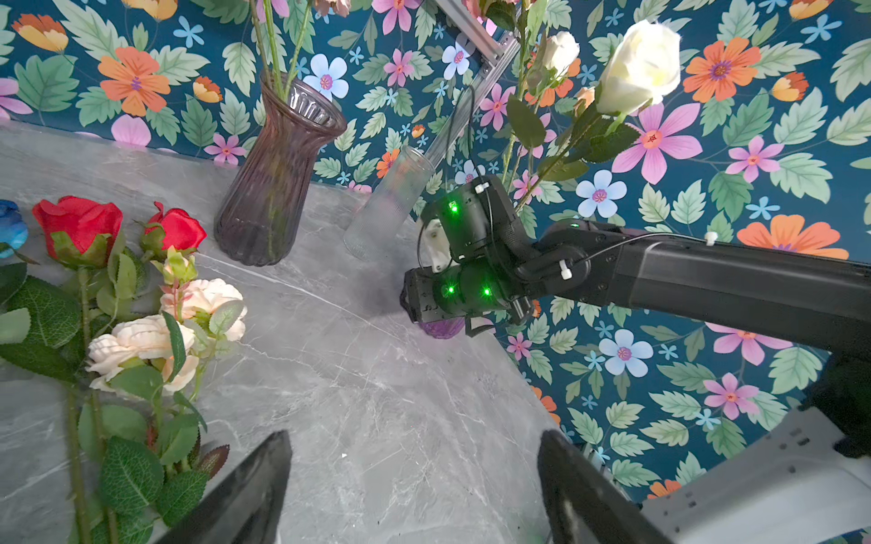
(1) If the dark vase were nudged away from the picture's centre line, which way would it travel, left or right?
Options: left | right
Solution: left
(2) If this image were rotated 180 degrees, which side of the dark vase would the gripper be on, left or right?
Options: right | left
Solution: left
